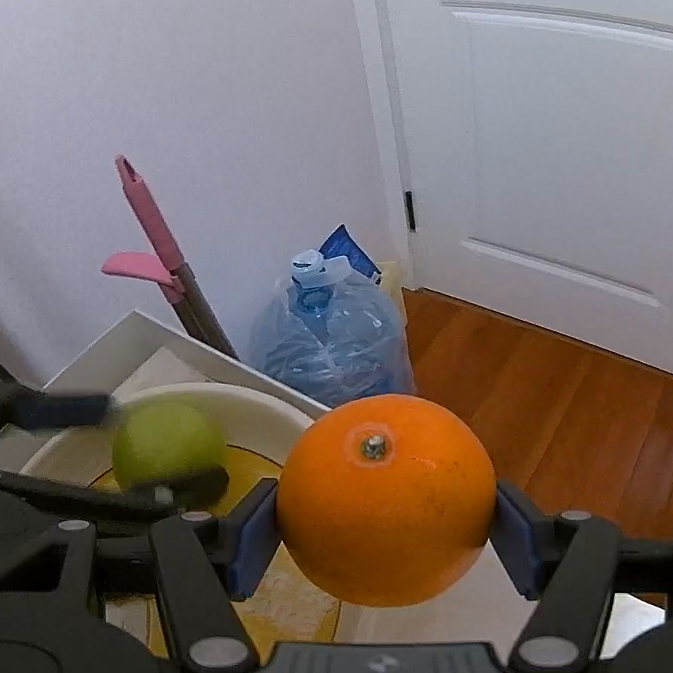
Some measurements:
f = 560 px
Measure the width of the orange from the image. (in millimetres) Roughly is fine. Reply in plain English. The physical width of the orange comes out to 49 mm.
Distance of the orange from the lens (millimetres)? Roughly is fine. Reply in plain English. The orange appears at a camera distance of 115 mm.
